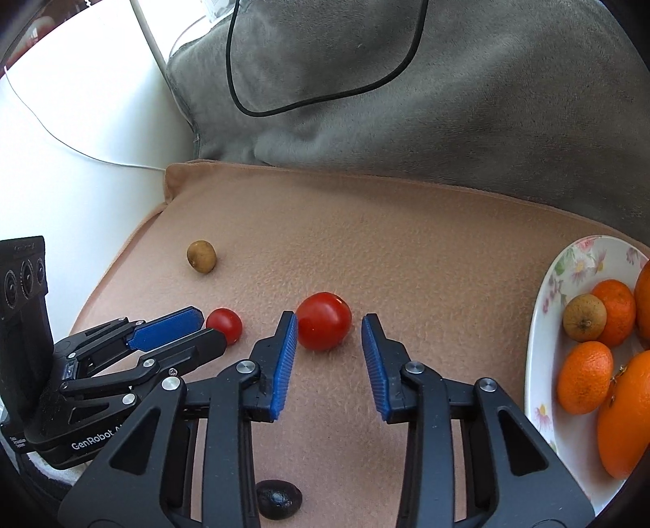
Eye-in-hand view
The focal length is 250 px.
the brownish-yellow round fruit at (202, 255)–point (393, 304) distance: 156 mm
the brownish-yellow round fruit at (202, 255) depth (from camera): 194 mm
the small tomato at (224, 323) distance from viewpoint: 147 mm
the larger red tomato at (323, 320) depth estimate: 123 mm
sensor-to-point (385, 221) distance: 182 mm
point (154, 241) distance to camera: 270 mm
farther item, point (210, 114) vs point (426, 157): point (210, 114)
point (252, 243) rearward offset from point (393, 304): 69 mm
